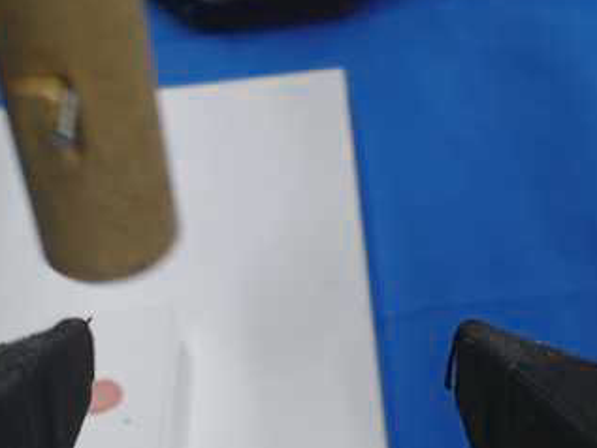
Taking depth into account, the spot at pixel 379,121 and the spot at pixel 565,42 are twelve centimetres apart.
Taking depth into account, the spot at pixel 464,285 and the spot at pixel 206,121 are nineteen centimetres apart.
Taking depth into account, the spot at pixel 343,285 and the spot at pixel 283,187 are eight centimetres apart.
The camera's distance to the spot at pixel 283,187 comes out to sixty centimetres.
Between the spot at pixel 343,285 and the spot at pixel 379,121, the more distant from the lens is the spot at pixel 379,121.
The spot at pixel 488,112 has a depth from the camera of sixty-four centimetres.
